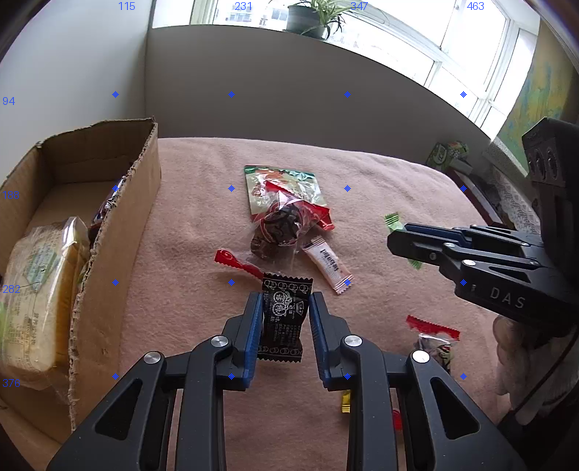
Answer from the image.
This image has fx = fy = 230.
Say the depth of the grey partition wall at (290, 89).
Maybe 22.6 inches.
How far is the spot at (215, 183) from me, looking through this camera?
8.2 inches or so.
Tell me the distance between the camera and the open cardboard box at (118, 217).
3.7 inches from the camera.
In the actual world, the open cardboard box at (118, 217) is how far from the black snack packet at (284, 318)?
I get 4.2 inches.
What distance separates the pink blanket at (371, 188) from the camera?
Looks like 10.8 inches.
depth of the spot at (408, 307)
It's about 6.7 inches away.
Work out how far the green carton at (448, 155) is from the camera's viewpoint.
It's 28.4 inches away.
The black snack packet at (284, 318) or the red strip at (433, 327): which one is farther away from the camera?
Probably the red strip.
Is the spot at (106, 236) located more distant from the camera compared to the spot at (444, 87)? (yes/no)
No.
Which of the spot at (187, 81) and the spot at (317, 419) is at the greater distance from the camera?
Farther: the spot at (187, 81)
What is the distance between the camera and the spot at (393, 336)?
I'd say 5.9 inches.
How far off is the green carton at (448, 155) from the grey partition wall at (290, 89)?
Best guess: 26.7 inches.
